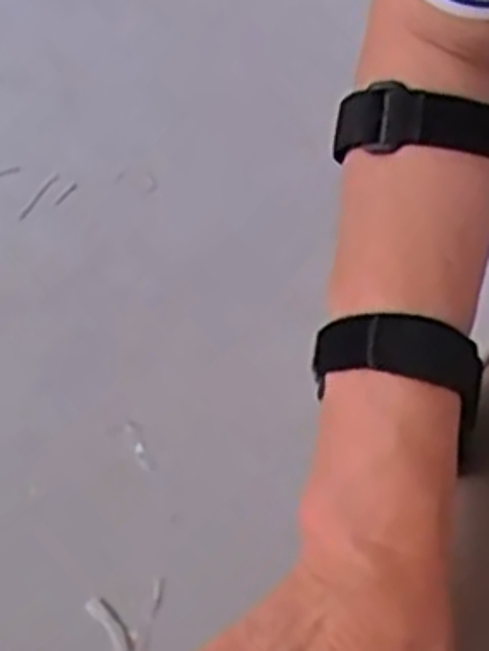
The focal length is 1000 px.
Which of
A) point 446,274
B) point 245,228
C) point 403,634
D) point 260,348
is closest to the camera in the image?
point 403,634

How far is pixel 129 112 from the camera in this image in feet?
4.07

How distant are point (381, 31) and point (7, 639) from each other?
0.69 m

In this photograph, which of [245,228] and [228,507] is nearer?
[228,507]

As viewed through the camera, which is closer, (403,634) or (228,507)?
(403,634)

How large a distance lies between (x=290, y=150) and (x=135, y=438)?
452 mm

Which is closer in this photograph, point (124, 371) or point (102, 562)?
point (102, 562)

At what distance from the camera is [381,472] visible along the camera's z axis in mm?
351

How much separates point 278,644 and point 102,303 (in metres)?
0.80

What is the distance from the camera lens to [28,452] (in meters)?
1.02

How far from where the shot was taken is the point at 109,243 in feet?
3.73

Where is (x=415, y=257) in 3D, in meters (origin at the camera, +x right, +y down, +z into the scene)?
(0.064, -0.025, 0.369)

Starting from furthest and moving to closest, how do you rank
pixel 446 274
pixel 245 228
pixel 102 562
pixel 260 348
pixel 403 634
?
pixel 245 228
pixel 260 348
pixel 102 562
pixel 446 274
pixel 403 634

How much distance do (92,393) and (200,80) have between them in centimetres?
46.8

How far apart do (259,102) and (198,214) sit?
19.7cm

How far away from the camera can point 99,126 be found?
1219 millimetres

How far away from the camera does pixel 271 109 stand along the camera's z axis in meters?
1.29

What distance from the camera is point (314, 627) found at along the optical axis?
338mm

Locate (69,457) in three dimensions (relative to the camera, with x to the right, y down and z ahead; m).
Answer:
(-0.175, 0.133, 1.006)

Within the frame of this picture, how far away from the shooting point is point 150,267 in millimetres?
1134

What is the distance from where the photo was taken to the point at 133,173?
1.20 meters

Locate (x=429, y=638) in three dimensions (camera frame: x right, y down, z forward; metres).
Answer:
(0.063, 0.106, 0.335)

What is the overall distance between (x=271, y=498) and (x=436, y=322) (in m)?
0.62
